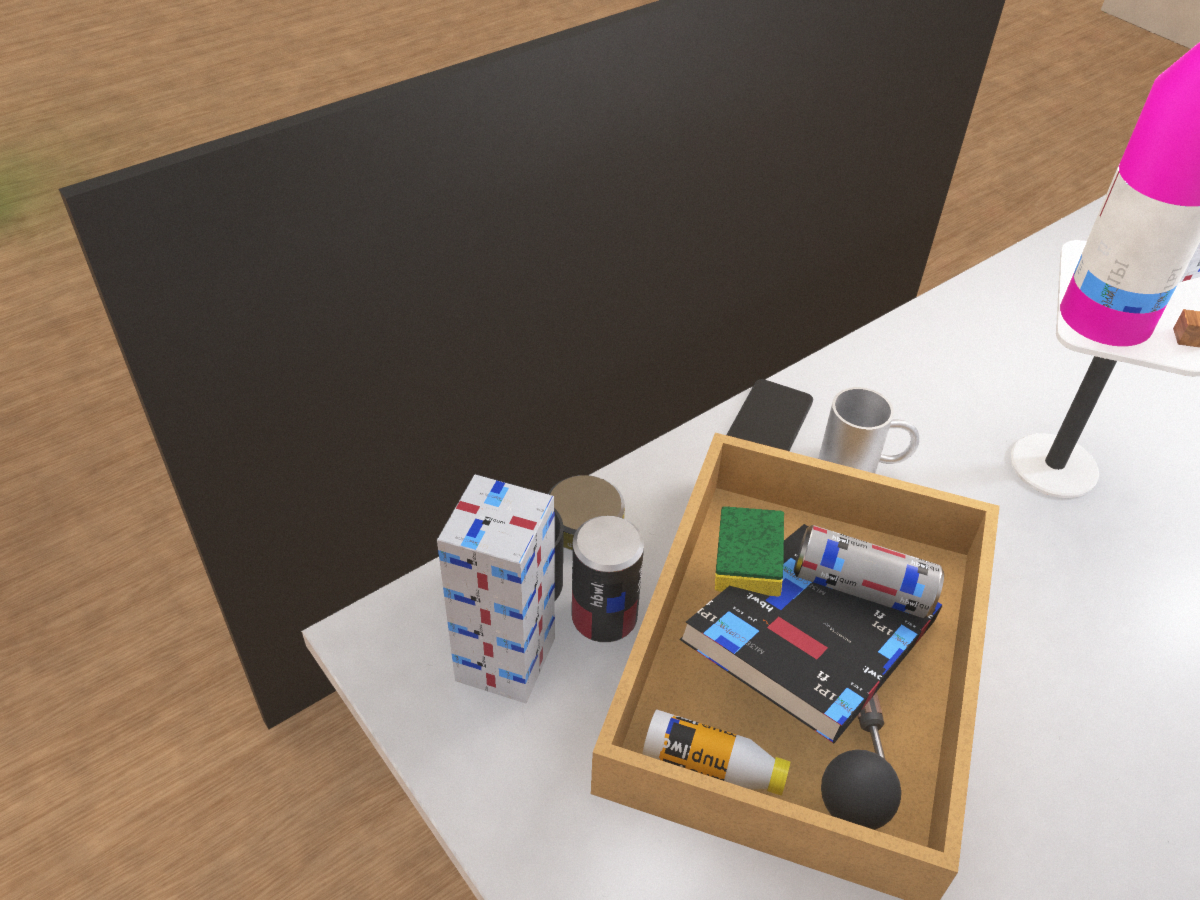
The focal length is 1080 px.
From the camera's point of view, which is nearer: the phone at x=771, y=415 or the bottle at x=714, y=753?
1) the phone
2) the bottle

2)

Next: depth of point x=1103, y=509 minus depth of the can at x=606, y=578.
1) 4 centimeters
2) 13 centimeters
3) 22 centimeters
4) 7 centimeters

3)

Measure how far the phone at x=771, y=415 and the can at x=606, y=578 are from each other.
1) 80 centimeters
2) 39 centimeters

2)

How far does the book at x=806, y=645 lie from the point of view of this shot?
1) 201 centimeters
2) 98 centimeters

2)

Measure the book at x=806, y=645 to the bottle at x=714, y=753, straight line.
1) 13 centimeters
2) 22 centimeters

1)

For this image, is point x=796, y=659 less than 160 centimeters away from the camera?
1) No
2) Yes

2)

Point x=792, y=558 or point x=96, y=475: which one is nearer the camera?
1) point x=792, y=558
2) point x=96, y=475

1)

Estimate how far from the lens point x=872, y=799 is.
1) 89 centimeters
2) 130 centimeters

1)

